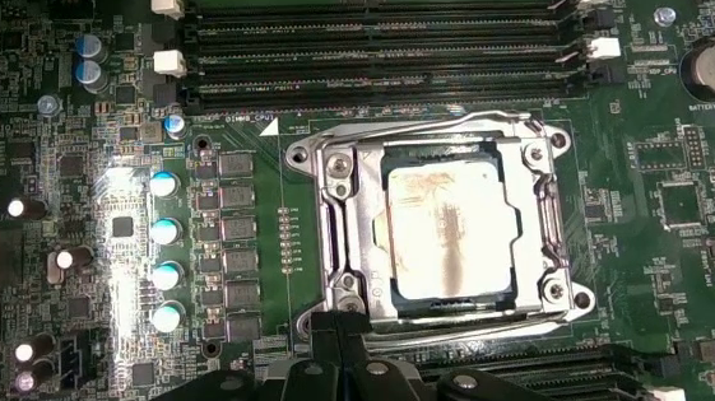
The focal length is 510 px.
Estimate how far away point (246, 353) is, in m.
0.161
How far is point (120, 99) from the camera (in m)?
0.170
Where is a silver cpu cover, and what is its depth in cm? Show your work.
Position in the image: (441, 225)
Opposite edges: (322, 241), (559, 216)
Span in pixels = √((559 − 322)² + (241 − 216)²) = 238 px
Real span ≈ 8.2 cm
Distance = focal length × real span ÷ span in pixels = 510 × 8.2 ÷ 238 = 17.6 cm
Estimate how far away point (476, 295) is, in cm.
16.5
